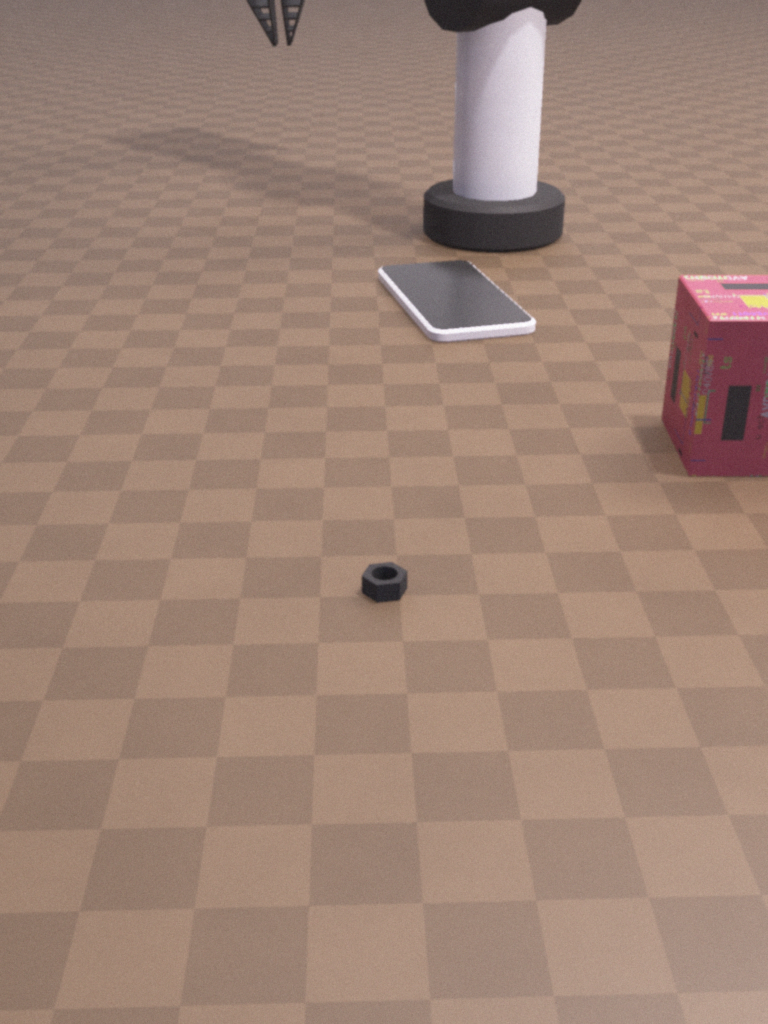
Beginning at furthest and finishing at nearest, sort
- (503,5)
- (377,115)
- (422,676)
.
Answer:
(377,115) > (503,5) > (422,676)

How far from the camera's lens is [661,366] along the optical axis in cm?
67.6

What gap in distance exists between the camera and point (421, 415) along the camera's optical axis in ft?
2.016

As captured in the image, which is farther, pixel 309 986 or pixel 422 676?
pixel 422 676

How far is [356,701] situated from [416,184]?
78.0 centimetres

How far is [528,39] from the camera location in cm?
83.3

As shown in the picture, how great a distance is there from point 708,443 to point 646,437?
52 millimetres

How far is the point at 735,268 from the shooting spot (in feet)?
2.778

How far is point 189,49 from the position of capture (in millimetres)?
1969

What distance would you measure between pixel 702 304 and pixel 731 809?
0.260 m

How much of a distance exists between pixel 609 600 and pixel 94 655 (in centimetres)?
19.8

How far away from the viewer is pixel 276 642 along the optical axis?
431 mm

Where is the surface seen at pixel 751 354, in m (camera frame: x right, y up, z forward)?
(0.165, 0.071, 0.520)

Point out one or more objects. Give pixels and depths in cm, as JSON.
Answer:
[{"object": "phone", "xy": [455, 301], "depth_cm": 75.6}]

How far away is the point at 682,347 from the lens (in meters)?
0.562

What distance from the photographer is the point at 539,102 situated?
870mm

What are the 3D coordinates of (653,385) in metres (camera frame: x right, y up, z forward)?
(0.151, 0.071, 0.650)

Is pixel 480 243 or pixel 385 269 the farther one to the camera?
pixel 480 243
